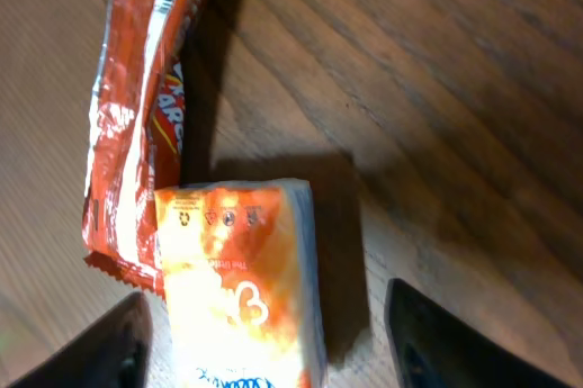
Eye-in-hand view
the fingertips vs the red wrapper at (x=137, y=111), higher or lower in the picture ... lower
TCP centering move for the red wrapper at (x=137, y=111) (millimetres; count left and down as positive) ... (+42, -41)
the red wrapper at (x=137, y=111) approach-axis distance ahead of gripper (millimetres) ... 53
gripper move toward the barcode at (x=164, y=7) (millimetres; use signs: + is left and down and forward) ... (+30, -74, +56)
